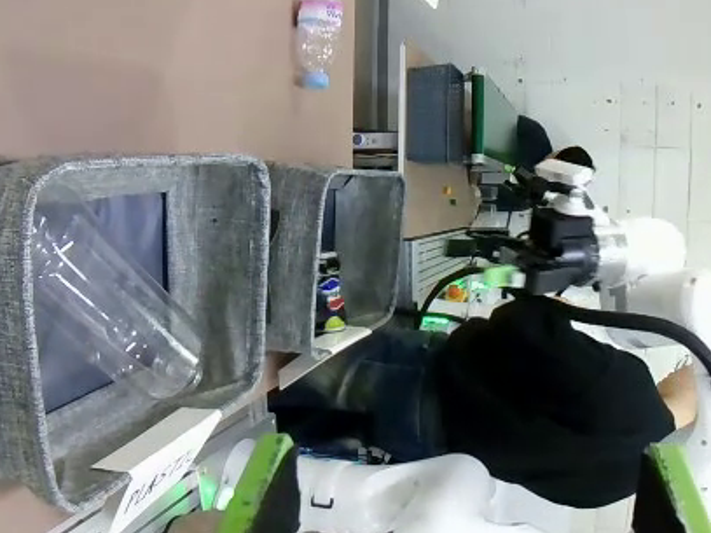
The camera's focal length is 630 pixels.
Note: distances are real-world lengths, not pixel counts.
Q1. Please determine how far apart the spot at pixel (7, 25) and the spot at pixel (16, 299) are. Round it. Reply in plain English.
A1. Going straight from the spot at pixel (7, 25) to the spot at pixel (16, 299) covers 0.21 metres.

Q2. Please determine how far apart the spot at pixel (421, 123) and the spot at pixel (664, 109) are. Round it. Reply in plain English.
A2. Going straight from the spot at pixel (421, 123) to the spot at pixel (664, 109) covers 1.63 metres.

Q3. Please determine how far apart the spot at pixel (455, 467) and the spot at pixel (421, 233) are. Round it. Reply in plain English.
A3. Going straight from the spot at pixel (455, 467) to the spot at pixel (421, 233) covers 1.31 metres.

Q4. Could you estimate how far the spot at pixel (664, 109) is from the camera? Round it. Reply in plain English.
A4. The spot at pixel (664, 109) appears at a camera distance of 2.79 metres.

